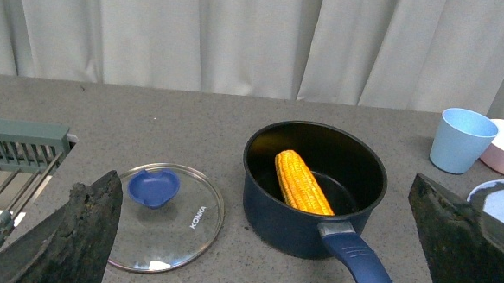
[INFO] tool-frame planar TCP move to the corn at (303, 195) (centimeters; positive means right and up): [+7, -21]
